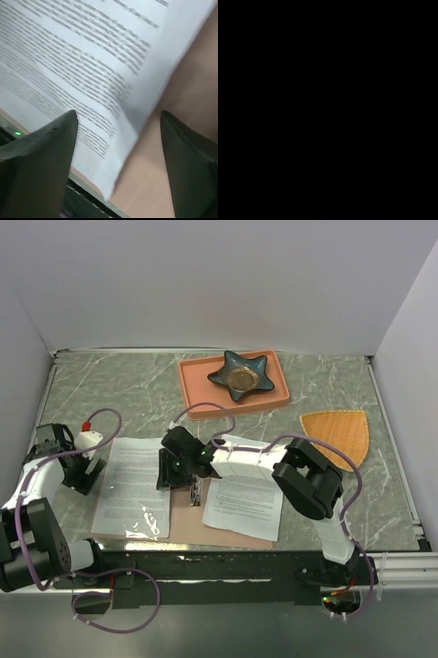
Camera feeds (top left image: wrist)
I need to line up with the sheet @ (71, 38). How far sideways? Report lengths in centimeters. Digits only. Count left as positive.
+3.6

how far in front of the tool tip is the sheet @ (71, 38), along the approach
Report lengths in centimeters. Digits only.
5.2

